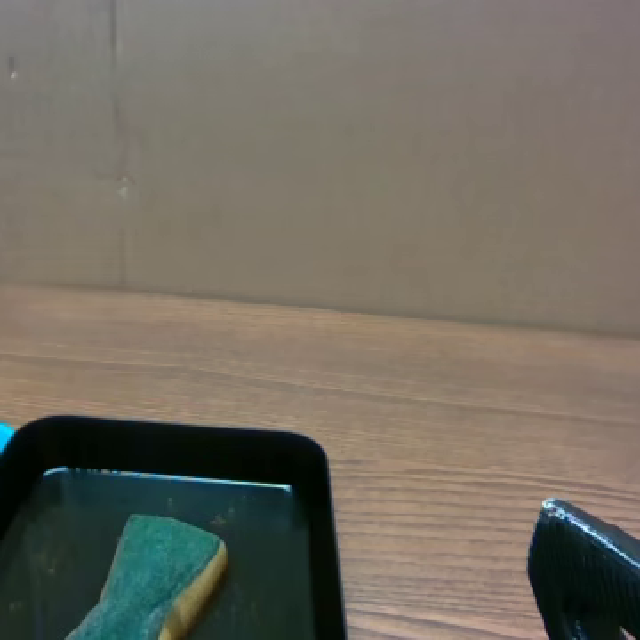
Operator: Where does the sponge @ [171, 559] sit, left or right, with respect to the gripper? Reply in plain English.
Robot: Relative to the gripper, the sponge @ [171, 559] is on the left.
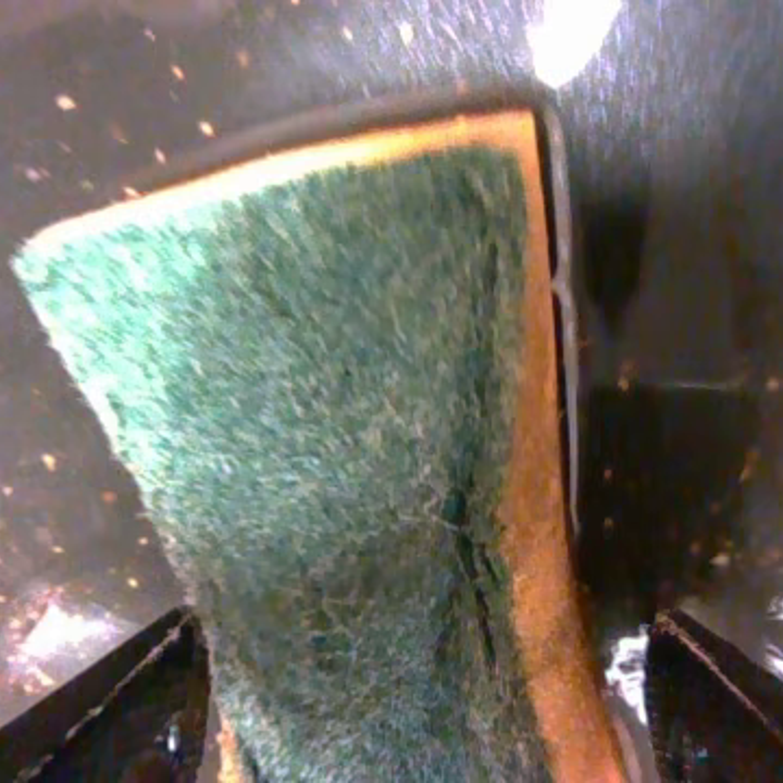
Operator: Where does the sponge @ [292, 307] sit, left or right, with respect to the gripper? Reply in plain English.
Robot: Relative to the gripper, the sponge @ [292, 307] is on the left.
